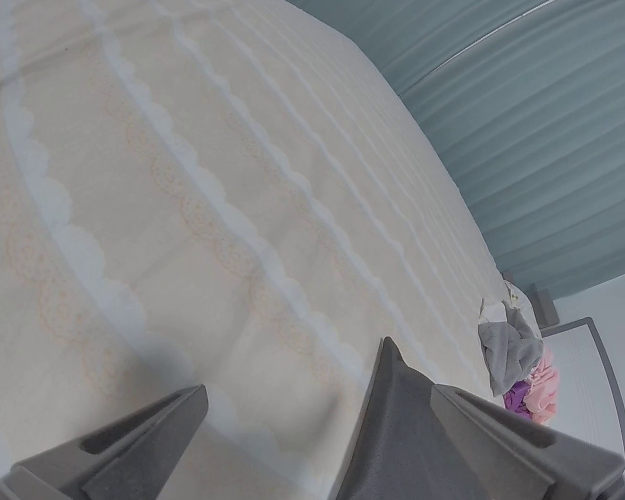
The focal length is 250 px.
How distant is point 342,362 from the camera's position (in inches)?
5.89

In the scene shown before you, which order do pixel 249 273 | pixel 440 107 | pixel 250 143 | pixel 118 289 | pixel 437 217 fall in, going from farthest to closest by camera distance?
pixel 440 107 → pixel 437 217 → pixel 250 143 → pixel 249 273 → pixel 118 289

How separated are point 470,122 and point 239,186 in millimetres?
1520

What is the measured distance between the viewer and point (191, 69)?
16.7 centimetres

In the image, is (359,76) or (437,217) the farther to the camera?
(359,76)

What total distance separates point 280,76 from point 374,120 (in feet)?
0.811

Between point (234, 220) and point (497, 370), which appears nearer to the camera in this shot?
point (234, 220)

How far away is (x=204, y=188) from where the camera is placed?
0.445 ft

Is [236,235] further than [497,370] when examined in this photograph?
No

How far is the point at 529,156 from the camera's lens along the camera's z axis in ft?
3.458

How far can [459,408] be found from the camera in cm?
6.6

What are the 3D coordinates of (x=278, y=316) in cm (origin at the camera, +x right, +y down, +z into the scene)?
(-1.9, 3.7, 13.3)

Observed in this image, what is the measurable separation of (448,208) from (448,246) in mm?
225

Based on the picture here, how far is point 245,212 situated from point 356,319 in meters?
0.108

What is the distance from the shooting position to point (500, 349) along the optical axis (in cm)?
37.2

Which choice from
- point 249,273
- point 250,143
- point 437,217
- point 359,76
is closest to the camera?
point 249,273

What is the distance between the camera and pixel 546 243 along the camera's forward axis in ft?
3.860

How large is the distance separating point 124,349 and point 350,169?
260 millimetres

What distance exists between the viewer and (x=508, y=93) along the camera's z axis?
97.6 cm

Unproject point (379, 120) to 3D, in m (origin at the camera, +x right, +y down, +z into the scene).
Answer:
(0.134, -0.267, 0.470)

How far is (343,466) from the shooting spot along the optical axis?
11.3 cm

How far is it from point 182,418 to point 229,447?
36 mm

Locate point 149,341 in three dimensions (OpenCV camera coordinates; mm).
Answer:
(-67, 36, 86)
